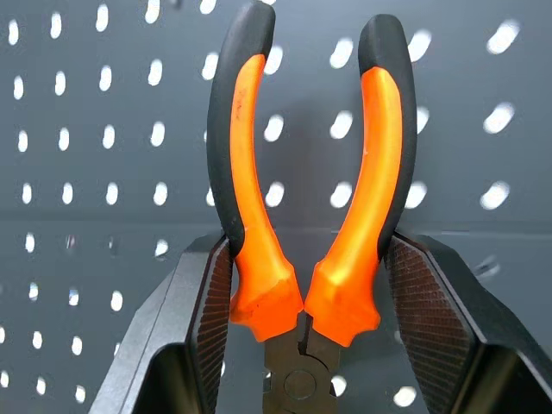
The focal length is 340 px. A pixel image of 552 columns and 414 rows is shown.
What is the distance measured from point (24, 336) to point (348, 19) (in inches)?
7.89

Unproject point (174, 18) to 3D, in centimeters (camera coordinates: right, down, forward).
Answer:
(-3.8, -7.4, 13.2)

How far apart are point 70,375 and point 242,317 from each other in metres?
0.12

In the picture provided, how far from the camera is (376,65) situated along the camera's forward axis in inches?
3.28

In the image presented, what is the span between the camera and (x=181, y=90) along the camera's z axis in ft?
0.43

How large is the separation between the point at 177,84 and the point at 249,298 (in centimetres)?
9.1

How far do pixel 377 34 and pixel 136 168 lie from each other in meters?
0.10

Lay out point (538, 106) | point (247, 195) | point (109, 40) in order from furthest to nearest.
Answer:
1. point (109, 40)
2. point (538, 106)
3. point (247, 195)

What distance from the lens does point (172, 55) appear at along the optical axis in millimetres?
133

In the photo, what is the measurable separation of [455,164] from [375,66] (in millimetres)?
48

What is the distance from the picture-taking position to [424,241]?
8.0 cm

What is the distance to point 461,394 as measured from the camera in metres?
0.06

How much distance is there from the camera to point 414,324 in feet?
0.26

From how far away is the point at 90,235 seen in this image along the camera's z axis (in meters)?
0.15

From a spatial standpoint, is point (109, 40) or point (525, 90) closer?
point (525, 90)

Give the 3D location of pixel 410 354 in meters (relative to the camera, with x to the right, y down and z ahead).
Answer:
(0.033, 0.036, 0.081)

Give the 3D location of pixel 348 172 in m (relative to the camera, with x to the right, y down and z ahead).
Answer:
(0.027, -0.012, 0.120)

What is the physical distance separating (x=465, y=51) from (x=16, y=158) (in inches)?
7.55

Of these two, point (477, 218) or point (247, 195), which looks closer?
point (247, 195)

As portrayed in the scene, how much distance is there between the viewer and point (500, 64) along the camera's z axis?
0.11 metres

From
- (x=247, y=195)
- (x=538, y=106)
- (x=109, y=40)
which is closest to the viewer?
(x=247, y=195)

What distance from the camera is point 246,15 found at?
82mm

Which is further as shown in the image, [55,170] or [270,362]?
[55,170]
